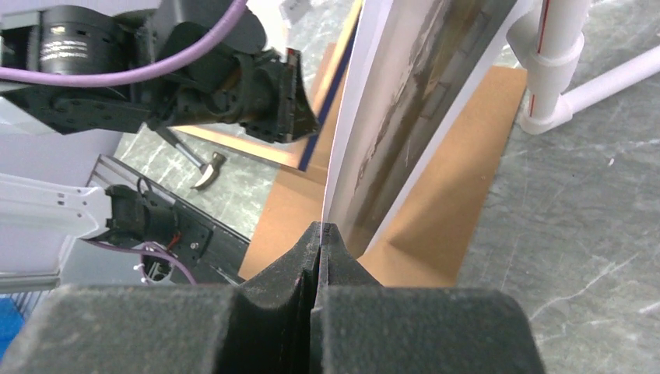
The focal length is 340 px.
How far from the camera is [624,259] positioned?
0.349 metres

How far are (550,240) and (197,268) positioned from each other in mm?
527

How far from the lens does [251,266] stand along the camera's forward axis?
534 millimetres

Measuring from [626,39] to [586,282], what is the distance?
280 mm

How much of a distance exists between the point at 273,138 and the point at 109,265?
54.5cm

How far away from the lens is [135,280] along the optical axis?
63.6 centimetres

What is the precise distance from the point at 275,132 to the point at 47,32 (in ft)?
0.632

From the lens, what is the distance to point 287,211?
527 millimetres

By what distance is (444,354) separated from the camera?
0.097 ft

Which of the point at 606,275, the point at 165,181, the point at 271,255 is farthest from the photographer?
the point at 165,181

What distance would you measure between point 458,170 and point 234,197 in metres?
0.365

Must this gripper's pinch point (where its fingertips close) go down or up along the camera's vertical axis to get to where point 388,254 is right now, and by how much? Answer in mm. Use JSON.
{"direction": "down", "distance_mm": 73}

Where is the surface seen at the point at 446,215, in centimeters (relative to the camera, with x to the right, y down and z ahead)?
(14.0, 3.8, 42.9)

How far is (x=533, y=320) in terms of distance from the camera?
14.63 inches

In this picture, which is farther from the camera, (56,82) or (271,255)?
(271,255)

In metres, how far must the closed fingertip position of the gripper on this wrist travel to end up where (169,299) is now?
0.117

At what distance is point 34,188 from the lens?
400 millimetres

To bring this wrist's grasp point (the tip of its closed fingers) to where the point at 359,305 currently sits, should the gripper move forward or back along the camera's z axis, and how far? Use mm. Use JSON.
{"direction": "back", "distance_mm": 117}

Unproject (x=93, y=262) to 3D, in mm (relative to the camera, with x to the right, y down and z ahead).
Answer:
(-509, 162, 701)

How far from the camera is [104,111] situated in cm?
24.5

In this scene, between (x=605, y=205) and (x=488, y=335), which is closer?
(x=488, y=335)

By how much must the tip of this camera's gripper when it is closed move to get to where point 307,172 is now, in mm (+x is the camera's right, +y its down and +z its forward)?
(-39, -39, 376)

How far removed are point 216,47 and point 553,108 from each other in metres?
0.322

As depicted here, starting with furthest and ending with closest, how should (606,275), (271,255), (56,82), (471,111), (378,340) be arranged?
1. (271,255)
2. (471,111)
3. (606,275)
4. (56,82)
5. (378,340)

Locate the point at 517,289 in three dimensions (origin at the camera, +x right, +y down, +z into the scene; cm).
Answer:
(20.7, 11.9, 38.4)

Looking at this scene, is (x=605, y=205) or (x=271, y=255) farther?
(x=271, y=255)

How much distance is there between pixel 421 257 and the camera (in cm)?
43.2
